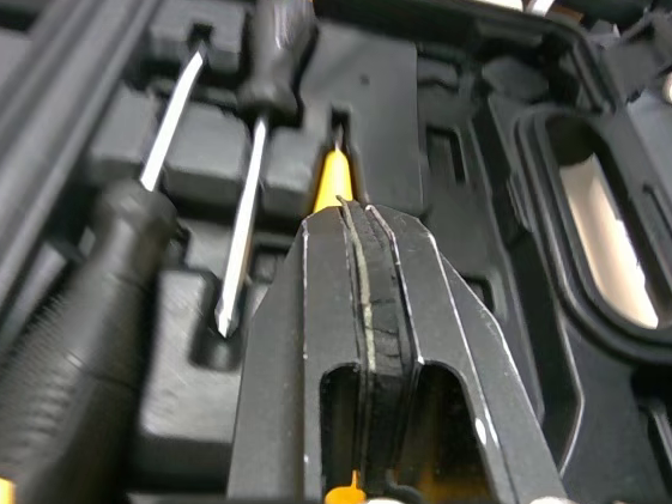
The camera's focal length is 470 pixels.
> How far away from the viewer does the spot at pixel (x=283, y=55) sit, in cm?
Roughly 16.3 centimeters.
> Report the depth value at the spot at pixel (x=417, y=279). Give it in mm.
Approximately 67 millimeters.
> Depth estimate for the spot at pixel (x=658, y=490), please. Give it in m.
Close to 0.110 meters.
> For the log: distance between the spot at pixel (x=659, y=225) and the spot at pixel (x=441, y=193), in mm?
~70 millimeters
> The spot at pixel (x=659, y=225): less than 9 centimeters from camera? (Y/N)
N
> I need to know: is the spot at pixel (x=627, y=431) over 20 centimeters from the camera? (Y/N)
N
